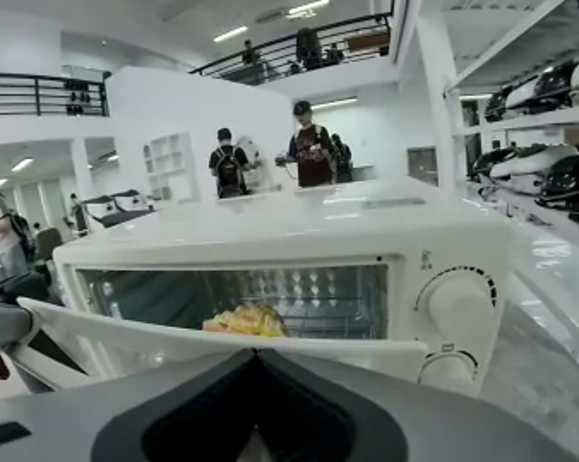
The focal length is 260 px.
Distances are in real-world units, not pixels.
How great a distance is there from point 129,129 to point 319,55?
12.682ft

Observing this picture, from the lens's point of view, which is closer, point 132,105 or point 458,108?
point 458,108

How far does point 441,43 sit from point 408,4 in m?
0.63

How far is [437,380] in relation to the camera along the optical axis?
16.3 cm

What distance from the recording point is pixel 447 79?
2.12m

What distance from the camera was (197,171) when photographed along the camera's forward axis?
3.97 m

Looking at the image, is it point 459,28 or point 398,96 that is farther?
point 398,96

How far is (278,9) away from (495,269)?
631.9 centimetres

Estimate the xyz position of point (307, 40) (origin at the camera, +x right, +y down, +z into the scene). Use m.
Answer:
(0.426, -3.697, 4.313)

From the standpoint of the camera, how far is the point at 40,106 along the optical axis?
3039mm

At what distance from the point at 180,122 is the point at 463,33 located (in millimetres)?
4345

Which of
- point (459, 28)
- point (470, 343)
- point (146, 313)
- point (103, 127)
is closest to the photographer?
point (470, 343)

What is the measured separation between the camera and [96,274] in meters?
0.26

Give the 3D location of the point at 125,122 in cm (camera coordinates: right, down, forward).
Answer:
(-301.2, -203.1, 399.2)

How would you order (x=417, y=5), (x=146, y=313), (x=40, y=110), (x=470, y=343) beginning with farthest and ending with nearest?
(x=40, y=110) > (x=417, y=5) > (x=146, y=313) > (x=470, y=343)

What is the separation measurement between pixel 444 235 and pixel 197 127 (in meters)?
4.23

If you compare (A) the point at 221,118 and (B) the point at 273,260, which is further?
(A) the point at 221,118

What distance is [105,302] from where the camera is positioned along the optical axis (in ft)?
0.88

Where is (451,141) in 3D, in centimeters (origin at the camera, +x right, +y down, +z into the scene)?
(156.5, -84.0, 221.5)

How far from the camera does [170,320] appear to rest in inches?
15.28

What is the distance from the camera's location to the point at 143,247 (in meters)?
0.19

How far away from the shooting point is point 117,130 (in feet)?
13.43
